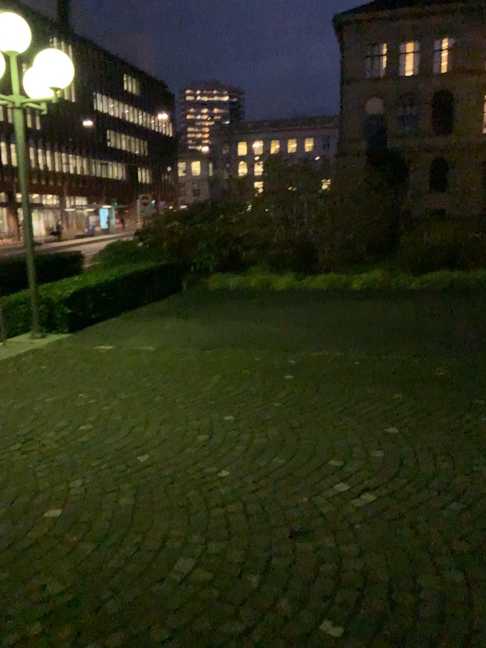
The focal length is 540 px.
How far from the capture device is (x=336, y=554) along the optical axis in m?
2.49

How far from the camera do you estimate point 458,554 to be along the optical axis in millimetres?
2457

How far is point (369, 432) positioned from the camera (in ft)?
12.7

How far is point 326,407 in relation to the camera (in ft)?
14.4

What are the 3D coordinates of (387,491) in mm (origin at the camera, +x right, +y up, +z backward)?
(819, -981, -3041)

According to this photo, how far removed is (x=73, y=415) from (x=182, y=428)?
1.00m

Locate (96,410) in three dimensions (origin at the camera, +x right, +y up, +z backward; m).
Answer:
(-1.22, -0.78, -4.52)

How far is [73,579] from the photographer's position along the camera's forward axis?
239 centimetres

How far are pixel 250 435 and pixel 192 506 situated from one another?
3.25ft

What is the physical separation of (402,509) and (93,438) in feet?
7.30

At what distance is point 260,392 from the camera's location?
480 cm

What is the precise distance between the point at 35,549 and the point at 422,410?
2941 mm

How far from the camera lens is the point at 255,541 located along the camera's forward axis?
2.62m

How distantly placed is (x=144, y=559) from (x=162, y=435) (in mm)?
1453

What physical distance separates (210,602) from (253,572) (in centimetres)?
26

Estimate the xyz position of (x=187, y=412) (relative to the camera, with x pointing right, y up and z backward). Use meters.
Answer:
(-0.44, -0.78, -4.38)

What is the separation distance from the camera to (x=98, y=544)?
104 inches

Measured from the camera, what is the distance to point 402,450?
3.55 m
